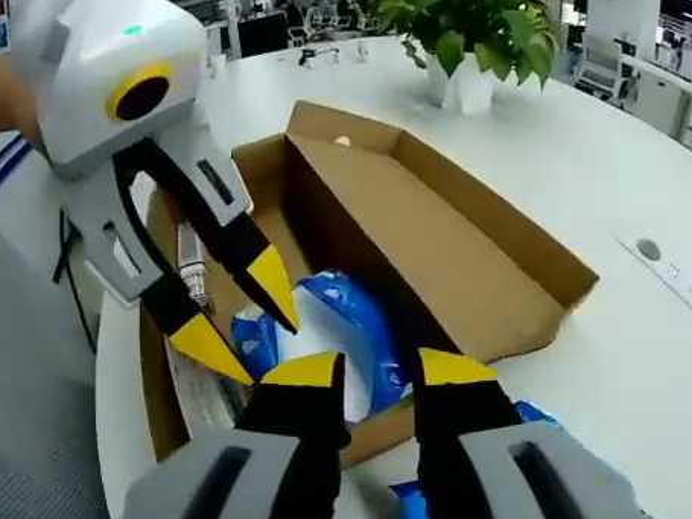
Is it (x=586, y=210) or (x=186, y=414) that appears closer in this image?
(x=186, y=414)

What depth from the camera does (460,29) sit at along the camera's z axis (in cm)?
40.2

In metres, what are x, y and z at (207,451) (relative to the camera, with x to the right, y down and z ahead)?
(-0.032, 0.044, 0.059)

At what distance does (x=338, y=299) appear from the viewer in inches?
8.33

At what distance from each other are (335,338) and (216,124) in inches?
23.91

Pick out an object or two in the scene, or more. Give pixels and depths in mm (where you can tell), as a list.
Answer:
- round cable port (650, 250)
- desk (682, 355)
- potted plant (473, 26): 392 mm

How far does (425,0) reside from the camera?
0.362 metres

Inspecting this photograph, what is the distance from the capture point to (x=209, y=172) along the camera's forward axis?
144 millimetres

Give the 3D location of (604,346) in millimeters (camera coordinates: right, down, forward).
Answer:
(213, 84, 200)

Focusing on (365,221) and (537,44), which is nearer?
(365,221)

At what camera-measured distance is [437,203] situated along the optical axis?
12.15 inches

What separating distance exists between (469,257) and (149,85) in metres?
0.225

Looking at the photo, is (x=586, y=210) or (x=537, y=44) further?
(x=537, y=44)

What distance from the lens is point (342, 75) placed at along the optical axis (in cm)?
81.6

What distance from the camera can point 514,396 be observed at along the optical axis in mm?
194

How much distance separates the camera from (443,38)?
1.266 feet

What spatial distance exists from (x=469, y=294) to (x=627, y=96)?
3338mm

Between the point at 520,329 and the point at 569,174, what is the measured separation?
0.347 metres
